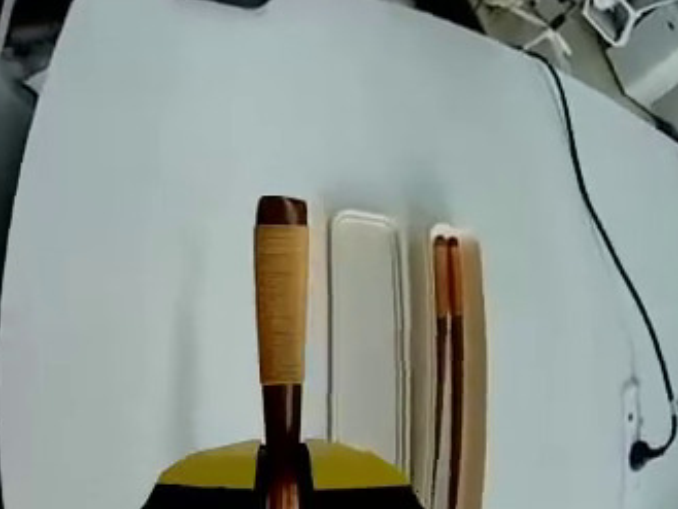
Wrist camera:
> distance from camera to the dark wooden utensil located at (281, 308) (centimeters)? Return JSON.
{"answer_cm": 12.0}
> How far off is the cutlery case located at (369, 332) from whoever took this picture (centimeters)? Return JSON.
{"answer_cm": 29.4}
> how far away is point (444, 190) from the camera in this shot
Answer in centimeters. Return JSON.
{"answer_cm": 36.7}
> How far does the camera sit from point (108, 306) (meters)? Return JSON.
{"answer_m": 0.227}
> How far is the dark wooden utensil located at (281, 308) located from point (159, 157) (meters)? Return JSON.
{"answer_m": 0.196}
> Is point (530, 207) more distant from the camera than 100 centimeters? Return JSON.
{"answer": false}
